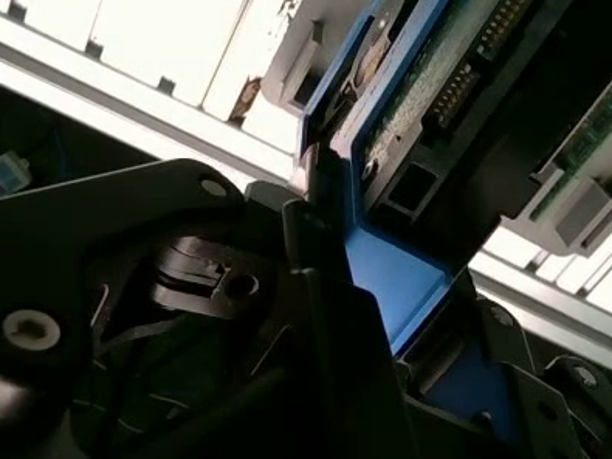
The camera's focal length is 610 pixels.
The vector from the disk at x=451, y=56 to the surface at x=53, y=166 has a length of 1270mm.
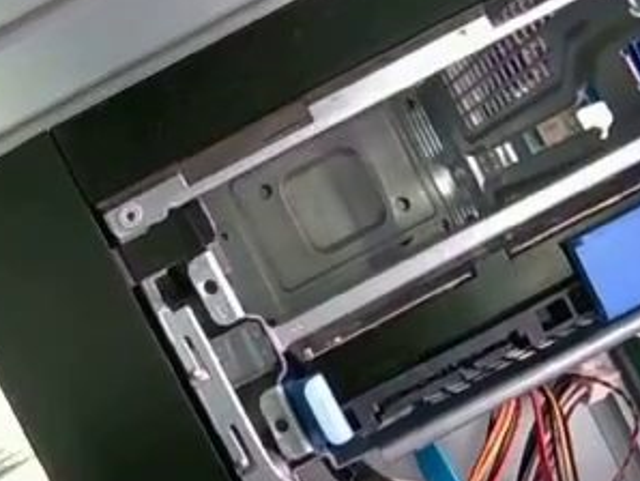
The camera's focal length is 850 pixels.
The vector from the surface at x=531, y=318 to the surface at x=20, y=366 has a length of 118mm.
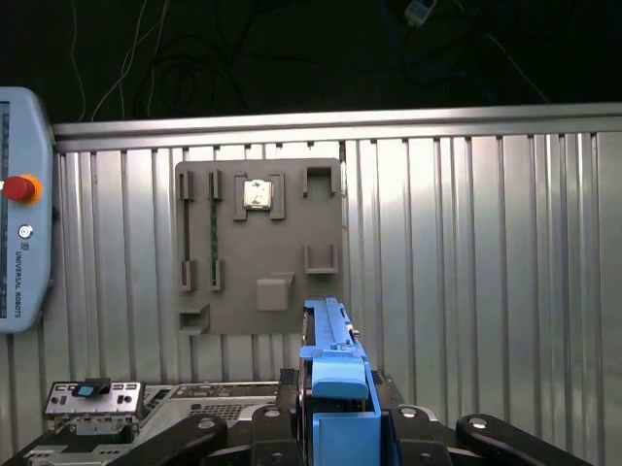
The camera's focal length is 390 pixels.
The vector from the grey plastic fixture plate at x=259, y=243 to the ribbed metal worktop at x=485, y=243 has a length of 287mm.
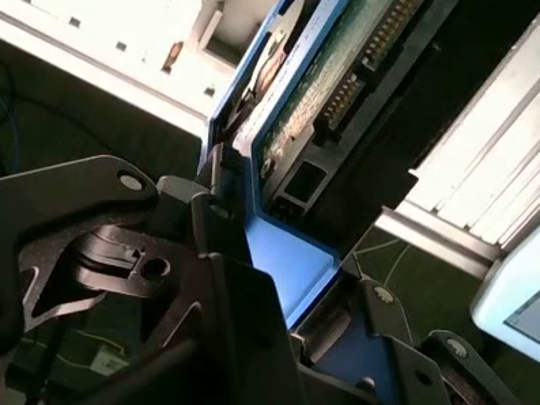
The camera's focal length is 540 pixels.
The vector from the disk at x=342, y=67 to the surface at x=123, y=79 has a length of 354mm.
